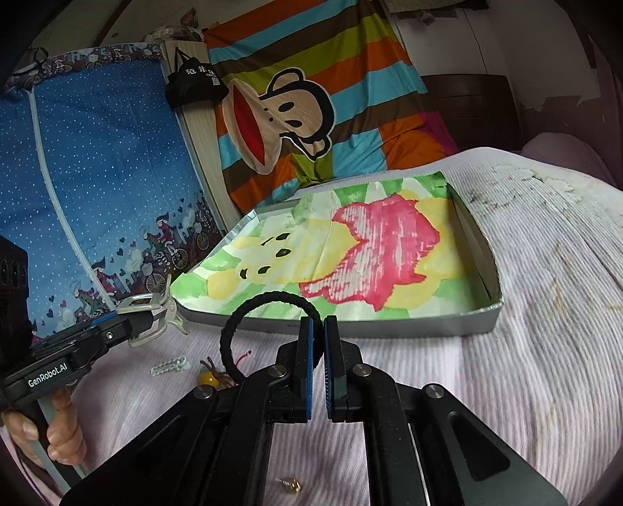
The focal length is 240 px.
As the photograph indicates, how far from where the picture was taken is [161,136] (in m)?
0.86

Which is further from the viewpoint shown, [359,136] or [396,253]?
[359,136]

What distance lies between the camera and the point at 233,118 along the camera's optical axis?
1.23 m

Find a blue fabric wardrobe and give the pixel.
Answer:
(90,175)

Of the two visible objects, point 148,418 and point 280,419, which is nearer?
point 280,419

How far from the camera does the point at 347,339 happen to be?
0.19 m

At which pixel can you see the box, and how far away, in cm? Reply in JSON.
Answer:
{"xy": [479, 318], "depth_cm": 14.0}

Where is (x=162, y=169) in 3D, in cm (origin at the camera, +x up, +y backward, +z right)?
(43.0, -88.2, -69.7)

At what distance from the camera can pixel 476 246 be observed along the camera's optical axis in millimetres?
209

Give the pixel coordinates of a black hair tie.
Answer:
(249, 315)

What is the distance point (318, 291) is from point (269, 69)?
5.319 feet

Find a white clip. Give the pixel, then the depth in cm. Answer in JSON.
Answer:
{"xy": [169, 366], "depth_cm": 21.0}

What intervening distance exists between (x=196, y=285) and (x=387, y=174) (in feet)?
1.29

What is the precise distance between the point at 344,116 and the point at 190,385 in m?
1.42

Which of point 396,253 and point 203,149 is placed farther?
point 203,149

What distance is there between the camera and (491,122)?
0.98 metres

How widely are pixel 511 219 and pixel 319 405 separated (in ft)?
0.94

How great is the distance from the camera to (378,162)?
1.06 meters

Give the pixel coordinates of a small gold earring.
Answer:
(290, 484)

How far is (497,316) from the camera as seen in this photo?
13.7 cm

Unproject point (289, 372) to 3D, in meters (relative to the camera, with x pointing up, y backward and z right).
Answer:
(-0.039, -0.078, -0.009)

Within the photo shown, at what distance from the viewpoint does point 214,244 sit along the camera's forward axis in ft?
4.07
